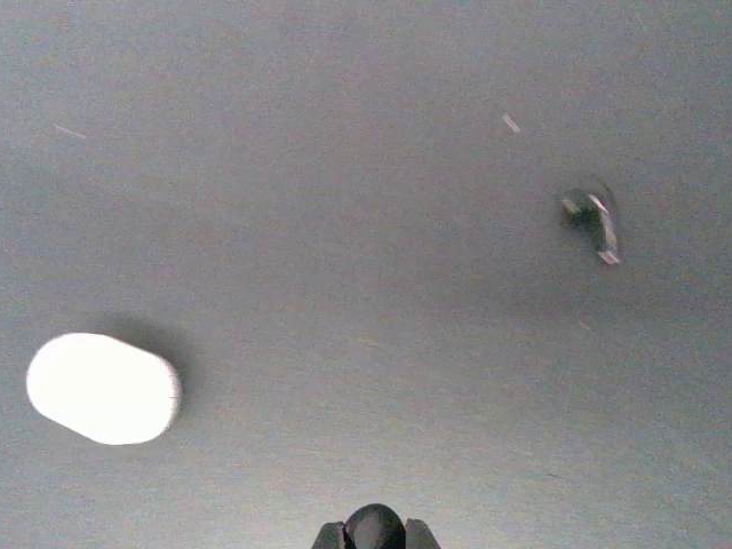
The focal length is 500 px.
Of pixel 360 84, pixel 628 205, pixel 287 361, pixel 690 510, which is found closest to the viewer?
pixel 690 510

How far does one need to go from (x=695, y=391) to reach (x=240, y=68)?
25.6 cm

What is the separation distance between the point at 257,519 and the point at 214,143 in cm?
18.3

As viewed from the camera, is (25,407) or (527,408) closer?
(527,408)

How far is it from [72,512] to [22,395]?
7.0 centimetres

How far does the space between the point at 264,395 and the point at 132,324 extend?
0.274 ft

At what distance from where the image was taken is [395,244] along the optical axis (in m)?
0.218

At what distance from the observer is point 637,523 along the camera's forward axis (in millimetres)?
169

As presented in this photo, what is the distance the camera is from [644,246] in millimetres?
188

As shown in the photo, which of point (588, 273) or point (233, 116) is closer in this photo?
point (588, 273)

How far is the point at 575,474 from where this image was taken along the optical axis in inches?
7.00

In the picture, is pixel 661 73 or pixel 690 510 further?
pixel 661 73

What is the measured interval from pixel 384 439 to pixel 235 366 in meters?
0.077

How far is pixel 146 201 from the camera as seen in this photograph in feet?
0.865

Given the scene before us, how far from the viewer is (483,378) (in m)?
0.194

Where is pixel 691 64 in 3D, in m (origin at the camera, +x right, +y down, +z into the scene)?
(0.131, -0.085, 0.199)

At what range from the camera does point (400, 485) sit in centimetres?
19.4

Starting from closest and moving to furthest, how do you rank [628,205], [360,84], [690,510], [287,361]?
[690,510]
[628,205]
[287,361]
[360,84]

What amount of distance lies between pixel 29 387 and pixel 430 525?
0.715 ft

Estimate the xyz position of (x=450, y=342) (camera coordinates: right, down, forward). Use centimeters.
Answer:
(3.4, 2.8, 20.1)

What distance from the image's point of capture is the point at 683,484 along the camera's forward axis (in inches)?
6.61

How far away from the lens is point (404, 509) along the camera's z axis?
0.629ft

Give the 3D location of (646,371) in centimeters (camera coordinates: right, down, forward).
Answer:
(10.2, 3.5, 17.9)
